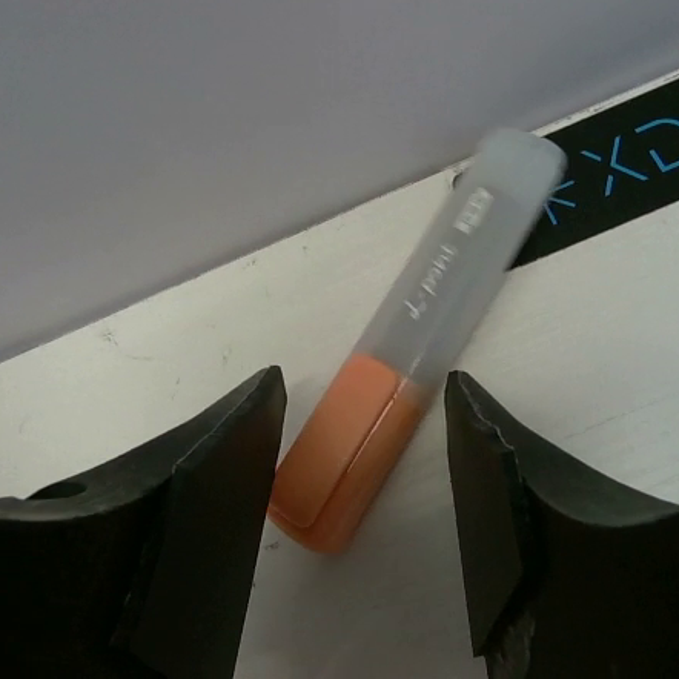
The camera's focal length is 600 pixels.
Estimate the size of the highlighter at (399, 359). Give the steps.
Real span ≈ 12.3 cm
Edges: (294, 538), (532, 134)
Span in pixels = √((532 − 294)² + (538 − 134)²) = 469 px
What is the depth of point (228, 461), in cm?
10.1
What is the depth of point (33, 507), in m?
0.065
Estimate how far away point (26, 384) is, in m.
0.182
